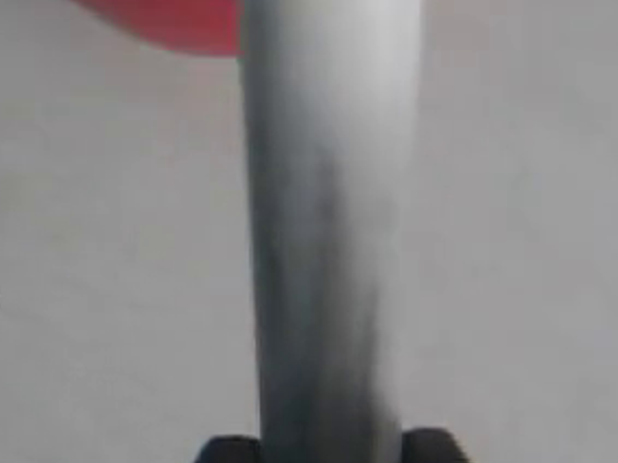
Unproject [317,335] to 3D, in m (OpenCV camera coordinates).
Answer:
(0.001, 0.009, 0.095)

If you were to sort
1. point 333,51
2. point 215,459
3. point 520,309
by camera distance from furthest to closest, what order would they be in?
point 520,309 > point 215,459 > point 333,51

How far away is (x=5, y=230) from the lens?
0.326 meters

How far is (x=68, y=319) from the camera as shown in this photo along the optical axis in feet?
1.063

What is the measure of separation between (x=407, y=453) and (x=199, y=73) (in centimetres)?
23.2

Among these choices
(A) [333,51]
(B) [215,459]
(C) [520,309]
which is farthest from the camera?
(C) [520,309]

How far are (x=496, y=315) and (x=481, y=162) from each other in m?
0.046

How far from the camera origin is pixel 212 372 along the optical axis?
32.2 centimetres

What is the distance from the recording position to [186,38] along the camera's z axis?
0.267 meters

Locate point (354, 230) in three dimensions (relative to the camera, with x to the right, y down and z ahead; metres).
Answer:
(0.004, 0.000, 0.090)

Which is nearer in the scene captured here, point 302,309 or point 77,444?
point 302,309

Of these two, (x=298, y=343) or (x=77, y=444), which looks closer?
(x=298, y=343)

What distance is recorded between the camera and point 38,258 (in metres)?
0.325

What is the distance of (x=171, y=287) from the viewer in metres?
0.324

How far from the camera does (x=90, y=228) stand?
1.066 feet

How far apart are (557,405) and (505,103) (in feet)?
0.298

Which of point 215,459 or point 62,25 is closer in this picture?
point 215,459

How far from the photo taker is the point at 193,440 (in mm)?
322

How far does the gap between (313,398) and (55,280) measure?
9.42 inches

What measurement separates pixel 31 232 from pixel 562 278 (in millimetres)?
160

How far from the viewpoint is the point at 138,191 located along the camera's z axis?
0.325 metres

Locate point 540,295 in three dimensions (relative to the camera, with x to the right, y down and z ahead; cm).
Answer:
(6.9, 1.9, 32.0)

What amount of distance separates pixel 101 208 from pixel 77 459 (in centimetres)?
7.5
